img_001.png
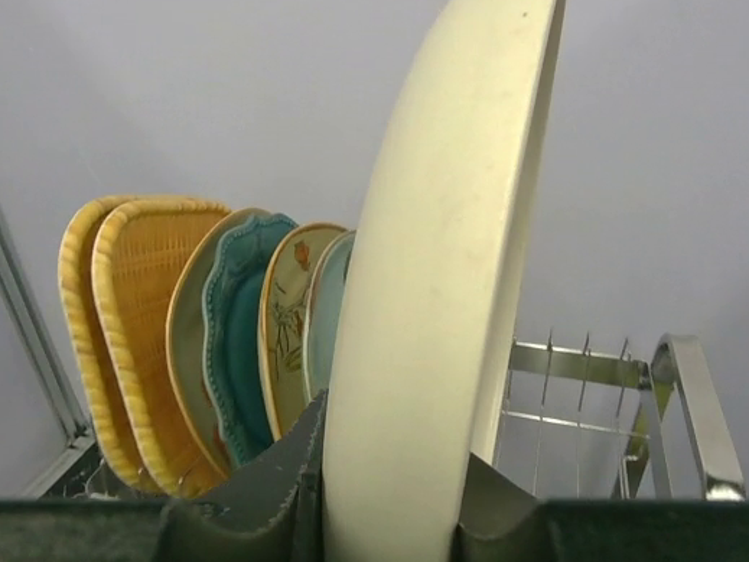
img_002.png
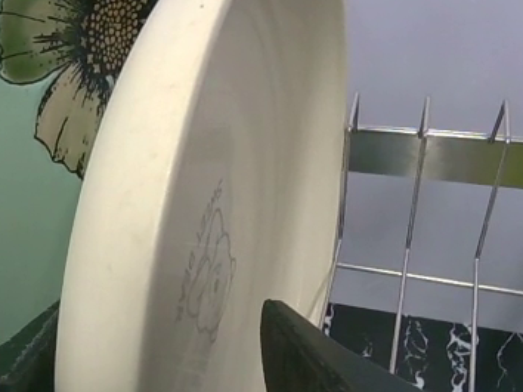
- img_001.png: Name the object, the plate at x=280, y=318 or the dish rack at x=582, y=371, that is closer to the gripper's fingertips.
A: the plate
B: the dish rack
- A: the plate
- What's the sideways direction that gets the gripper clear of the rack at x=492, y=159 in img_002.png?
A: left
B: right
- A: left
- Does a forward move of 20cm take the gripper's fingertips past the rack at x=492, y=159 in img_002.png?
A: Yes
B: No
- A: Yes
